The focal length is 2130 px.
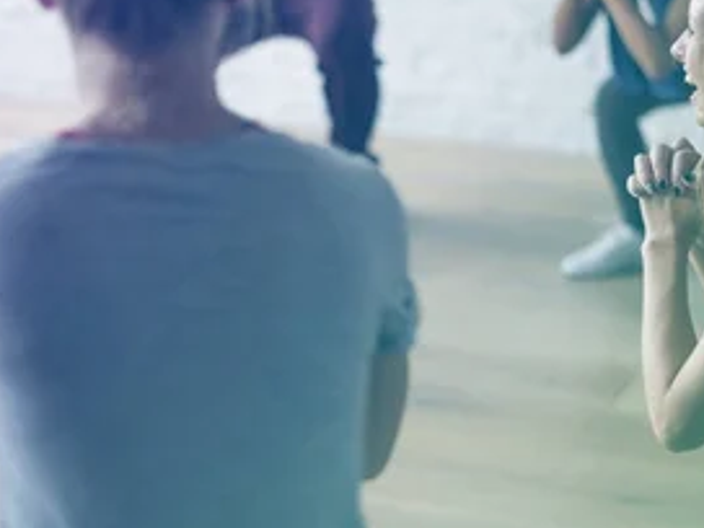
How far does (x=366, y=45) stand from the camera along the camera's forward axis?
14.2 ft

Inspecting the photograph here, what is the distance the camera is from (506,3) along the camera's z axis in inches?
200

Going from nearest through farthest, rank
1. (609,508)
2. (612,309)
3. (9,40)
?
1. (609,508)
2. (612,309)
3. (9,40)

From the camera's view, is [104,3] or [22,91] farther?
[22,91]

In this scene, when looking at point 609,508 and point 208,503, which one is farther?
point 609,508

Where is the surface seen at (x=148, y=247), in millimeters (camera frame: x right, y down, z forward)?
(-107, -9, 1122)

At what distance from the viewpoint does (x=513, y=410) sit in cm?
343

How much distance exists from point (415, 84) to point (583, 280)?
1227mm

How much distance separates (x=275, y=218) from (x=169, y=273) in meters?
0.07

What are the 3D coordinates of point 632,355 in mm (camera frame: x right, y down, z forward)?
(485, 159, 3681)

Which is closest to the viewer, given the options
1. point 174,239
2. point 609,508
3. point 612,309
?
point 174,239

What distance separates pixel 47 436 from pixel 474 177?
379cm

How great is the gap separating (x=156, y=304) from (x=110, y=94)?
0.13 metres

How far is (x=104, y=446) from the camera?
1.13 metres

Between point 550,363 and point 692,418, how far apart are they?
1.73 metres

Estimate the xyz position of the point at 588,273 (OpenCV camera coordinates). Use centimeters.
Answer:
(46, 2, 413)

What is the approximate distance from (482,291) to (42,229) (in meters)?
2.97

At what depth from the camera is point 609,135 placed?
13.6 feet

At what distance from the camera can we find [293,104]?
17.6ft

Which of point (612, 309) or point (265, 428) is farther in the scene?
point (612, 309)

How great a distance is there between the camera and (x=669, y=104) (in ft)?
13.5

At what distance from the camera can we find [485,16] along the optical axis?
5.12 metres

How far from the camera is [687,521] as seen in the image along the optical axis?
2977 mm
